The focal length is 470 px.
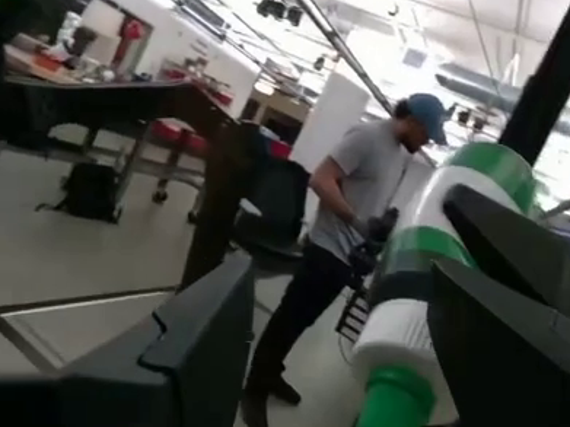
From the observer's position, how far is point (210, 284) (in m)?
0.088

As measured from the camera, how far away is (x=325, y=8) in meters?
5.006

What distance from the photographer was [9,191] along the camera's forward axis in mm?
3637

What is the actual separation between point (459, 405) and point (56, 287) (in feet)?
9.540

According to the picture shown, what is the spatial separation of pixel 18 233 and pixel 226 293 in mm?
3430

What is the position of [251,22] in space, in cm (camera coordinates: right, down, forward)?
(-36.9, -211.9, 516.2)

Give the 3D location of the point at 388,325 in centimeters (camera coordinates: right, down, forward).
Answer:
(2.3, 2.4, 10.3)

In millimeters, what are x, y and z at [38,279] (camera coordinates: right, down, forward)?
(-1363, 361, 2670)

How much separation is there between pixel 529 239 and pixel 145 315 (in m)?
2.884

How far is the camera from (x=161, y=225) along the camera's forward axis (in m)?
4.567

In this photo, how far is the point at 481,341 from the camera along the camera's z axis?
0.079 m

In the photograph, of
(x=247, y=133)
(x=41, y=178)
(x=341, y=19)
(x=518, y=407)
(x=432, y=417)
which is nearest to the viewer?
(x=518, y=407)

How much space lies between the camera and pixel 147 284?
126.16 inches

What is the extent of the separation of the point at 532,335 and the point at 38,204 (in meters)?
4.085

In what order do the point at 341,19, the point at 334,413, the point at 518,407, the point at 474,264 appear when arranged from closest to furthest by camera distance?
the point at 518,407 < the point at 474,264 < the point at 334,413 < the point at 341,19

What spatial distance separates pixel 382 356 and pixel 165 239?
4267 mm

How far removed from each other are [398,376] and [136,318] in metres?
2.819

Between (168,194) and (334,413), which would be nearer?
(334,413)

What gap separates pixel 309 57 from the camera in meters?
5.192

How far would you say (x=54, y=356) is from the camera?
209.3cm

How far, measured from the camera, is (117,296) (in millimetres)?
2874

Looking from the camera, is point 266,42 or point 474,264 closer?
point 474,264
